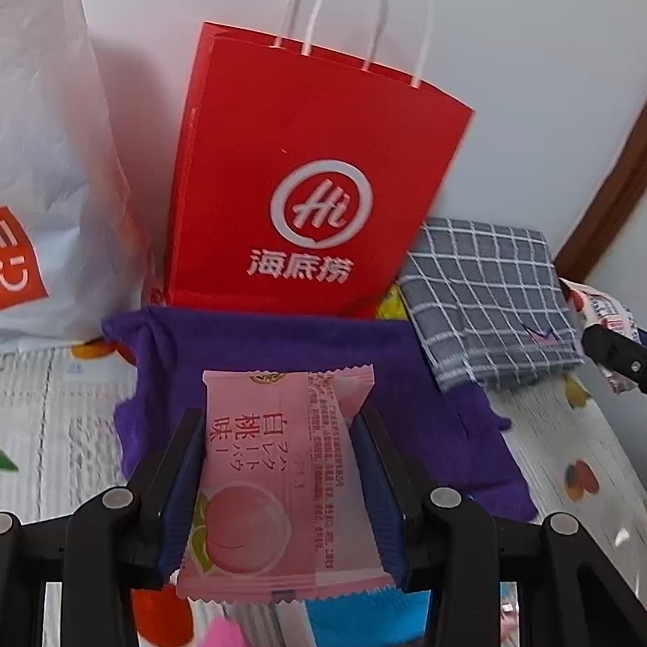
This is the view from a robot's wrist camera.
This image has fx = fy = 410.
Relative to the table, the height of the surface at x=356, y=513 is 20 cm.
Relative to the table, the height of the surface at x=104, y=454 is 0 cm.
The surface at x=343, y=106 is 24 cm above the table.
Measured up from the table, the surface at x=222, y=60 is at 25 cm.
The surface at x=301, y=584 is 19 cm above the table.
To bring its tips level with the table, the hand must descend 18 cm.
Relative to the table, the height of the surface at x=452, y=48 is 32 cm.
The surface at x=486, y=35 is 35 cm above the table.
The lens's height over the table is 29 cm.
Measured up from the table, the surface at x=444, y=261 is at 7 cm.
